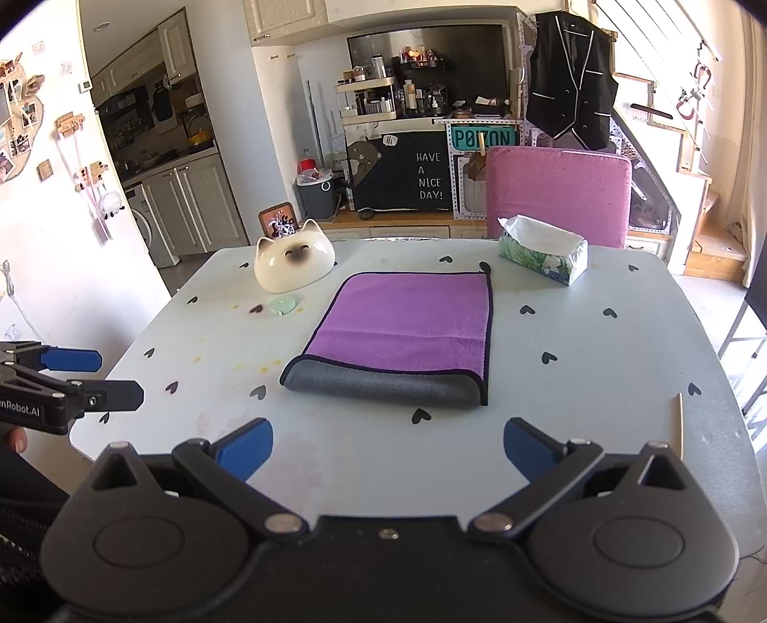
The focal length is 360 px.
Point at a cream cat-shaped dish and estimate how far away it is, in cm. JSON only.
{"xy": [288, 262], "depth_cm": 68.5}
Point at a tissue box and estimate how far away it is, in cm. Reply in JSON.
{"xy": [541, 247], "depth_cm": 60.9}
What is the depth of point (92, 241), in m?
0.879
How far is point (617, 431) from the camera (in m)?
0.383
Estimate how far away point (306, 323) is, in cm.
63.4
